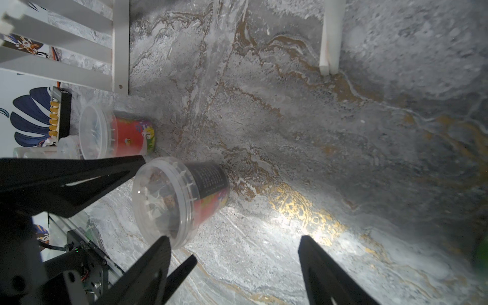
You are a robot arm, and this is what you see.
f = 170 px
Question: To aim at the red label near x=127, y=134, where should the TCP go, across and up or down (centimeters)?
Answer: left: 13.0 centimeters / up: 1.2 centimeters

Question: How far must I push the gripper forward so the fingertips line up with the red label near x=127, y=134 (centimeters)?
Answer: 12.4 centimeters

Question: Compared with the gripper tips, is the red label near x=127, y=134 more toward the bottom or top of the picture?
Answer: top

